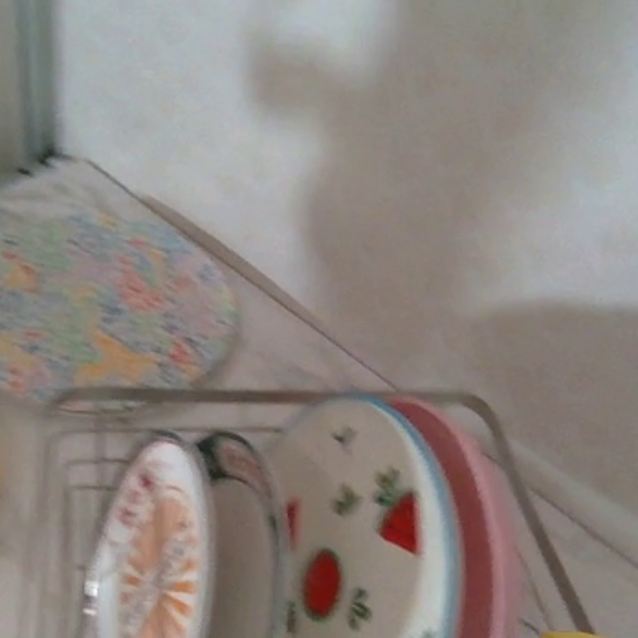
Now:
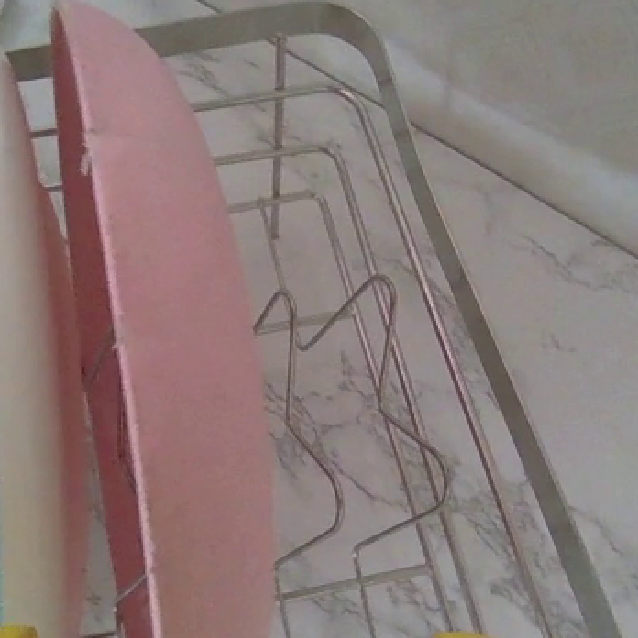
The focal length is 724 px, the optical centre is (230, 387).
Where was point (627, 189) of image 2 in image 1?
[609, 509]
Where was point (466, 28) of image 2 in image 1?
[523, 408]
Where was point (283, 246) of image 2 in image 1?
hidden
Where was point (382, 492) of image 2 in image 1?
out of view
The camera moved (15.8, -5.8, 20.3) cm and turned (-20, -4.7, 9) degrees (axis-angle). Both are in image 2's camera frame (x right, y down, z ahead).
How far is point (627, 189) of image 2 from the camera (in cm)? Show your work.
In image 1: (609, 509)
Lens distortion: small
Without the rotation = (609, 509) rotated by (20, 4.7, -9) degrees = (691, 184)
Parallax in x = 691 − 627 = 64 px
Pixels from centre = 691 − 230 = 461 px
Depth = (focal length × move right − pixels from centre × move ahead) ÷ parallax = (724 × 15.8 − 461 × 20.3) ÷ 64 = (11439.2 − 9358.3) ÷ 64 = 2080.9 ÷ 64 = 32.5 cm
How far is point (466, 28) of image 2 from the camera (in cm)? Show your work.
In image 1: (523, 408)
Lens distortion: small
Without the rotation = (523, 408) rotated by (20, 4.7, -9) degrees = (596, 86)
Parallax in x = 596 − 466 = 130 px
Pixels from centre = 596 − 230 = 366 px
Depth = (focal length × move right − pixels from centre × move ahead) ÷ parallax = (724 × 15.8 − 366 × 20.3) ÷ 130 = (11439.2 − 7429.8) ÷ 130 = 4009.4 ÷ 130 = 30.8 cm
